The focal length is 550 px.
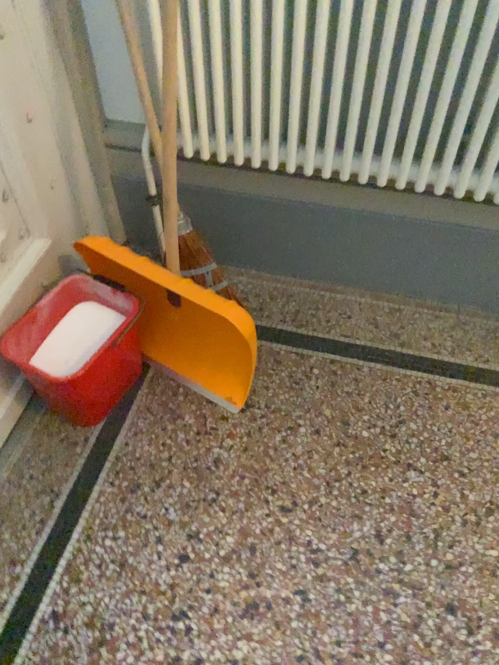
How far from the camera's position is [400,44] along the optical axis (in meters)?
1.15

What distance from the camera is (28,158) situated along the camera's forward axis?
131 centimetres

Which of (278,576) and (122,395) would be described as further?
(122,395)

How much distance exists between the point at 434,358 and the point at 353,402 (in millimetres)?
279

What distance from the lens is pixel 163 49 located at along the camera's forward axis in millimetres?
1051

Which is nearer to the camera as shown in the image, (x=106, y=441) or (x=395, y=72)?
(x=395, y=72)

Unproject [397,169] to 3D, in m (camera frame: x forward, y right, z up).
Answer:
(1.36, 0.37, 0.39)

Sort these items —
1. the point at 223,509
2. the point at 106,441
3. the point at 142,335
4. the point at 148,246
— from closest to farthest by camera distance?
the point at 223,509, the point at 106,441, the point at 142,335, the point at 148,246

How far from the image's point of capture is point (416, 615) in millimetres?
1140

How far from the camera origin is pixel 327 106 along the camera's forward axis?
1.27 metres

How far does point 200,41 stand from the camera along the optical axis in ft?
4.07

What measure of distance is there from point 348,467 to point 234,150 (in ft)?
2.79

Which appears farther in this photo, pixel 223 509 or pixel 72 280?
pixel 72 280

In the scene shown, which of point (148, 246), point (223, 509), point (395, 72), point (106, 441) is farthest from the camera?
point (148, 246)

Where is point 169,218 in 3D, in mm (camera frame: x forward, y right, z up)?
(1349, -195, 263)

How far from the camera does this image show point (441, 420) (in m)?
1.43

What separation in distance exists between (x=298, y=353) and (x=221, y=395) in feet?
0.86

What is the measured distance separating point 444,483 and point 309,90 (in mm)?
971

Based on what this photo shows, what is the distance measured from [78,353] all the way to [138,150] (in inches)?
24.7

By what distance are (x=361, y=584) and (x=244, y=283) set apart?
3.07 ft

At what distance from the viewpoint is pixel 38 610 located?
3.83ft

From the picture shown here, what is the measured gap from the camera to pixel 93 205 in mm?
1673

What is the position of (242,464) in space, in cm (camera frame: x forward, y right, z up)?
(137, -2, -35)
